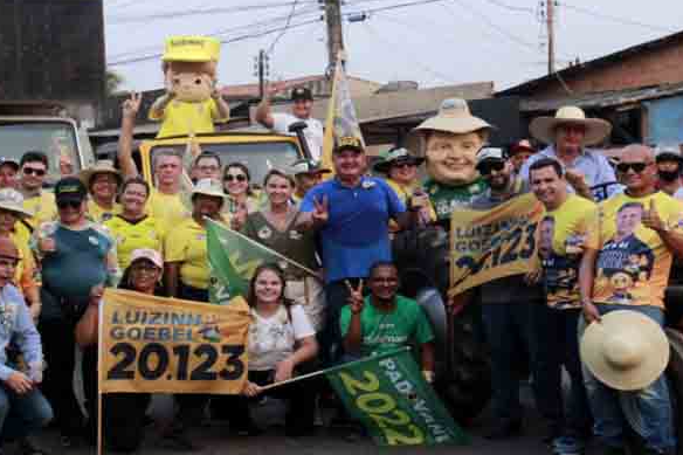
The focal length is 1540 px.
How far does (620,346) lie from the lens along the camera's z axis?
811cm

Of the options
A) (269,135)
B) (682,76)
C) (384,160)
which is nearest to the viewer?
(384,160)

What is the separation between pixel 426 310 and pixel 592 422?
1342 millimetres

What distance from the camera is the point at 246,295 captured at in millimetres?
9841

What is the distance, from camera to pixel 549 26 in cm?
5968

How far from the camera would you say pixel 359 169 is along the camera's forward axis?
31.9 feet

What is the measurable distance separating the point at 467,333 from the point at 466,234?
0.80 metres

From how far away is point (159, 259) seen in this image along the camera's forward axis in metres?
9.59

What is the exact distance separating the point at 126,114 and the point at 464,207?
3923 millimetres

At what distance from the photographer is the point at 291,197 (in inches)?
433

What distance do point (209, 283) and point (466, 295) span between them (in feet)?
5.56

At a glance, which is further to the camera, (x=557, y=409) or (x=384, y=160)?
(x=384, y=160)

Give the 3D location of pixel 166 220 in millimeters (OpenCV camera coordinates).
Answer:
(-1216, -49, 10728)

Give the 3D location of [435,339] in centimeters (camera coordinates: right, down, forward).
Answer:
(60, 71, 974)

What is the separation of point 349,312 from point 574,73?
20.1 m

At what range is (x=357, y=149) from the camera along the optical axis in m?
9.72

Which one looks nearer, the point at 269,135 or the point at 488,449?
the point at 488,449

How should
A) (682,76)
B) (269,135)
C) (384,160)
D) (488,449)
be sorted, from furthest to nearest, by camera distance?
(682,76), (269,135), (384,160), (488,449)

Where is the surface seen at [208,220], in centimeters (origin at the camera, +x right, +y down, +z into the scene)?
(-86, -5, 1000)

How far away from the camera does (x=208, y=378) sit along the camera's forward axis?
935cm

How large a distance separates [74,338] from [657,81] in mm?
19533

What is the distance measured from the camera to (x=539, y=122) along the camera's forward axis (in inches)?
394

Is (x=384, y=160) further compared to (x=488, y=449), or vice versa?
(x=384, y=160)
